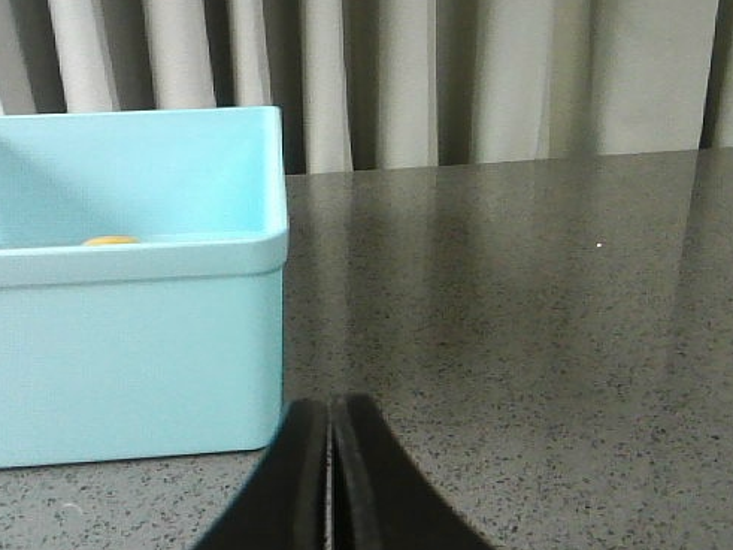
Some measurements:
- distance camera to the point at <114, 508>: 28.9 cm
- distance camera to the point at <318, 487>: 9.0 cm
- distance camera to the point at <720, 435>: 33.1 cm
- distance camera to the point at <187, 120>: 55.5 cm
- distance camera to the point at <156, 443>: 30.8 cm
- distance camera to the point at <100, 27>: 69.2 cm
